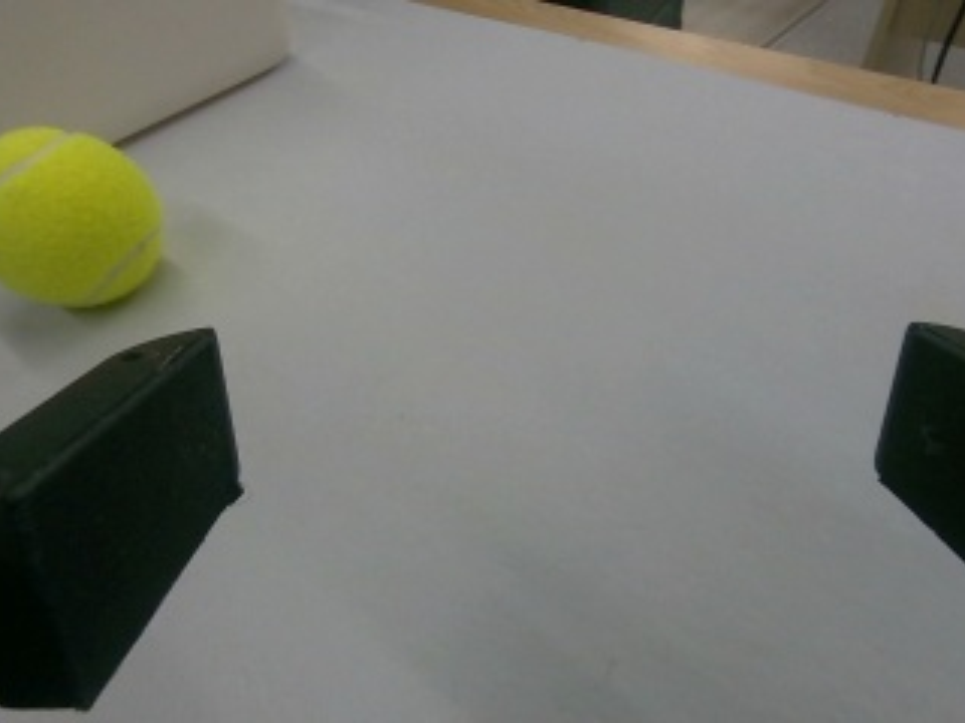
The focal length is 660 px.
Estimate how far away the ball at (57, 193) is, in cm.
23.9
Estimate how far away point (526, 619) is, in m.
0.171
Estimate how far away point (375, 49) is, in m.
0.445
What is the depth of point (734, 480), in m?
0.197
